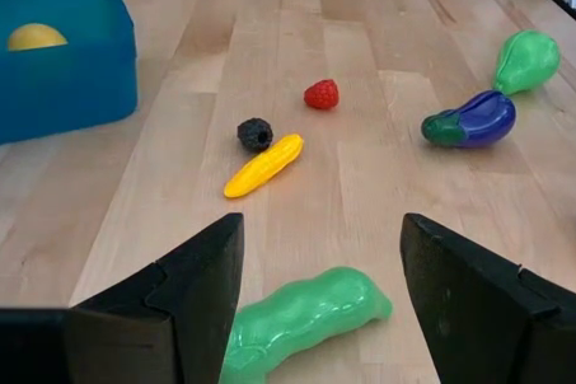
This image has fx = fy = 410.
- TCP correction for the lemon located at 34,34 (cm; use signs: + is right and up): -19.4, +3.9
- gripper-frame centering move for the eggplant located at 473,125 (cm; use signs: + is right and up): +12.1, -2.0
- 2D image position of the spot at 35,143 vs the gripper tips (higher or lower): higher
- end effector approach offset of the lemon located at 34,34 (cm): 21.3
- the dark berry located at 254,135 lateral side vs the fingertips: left
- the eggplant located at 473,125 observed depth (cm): 28.7
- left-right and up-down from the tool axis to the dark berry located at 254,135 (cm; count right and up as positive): -3.1, -2.3
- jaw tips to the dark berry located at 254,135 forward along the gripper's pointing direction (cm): 16.4
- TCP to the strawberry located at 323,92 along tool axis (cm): 22.0
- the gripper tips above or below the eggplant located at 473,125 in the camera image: below
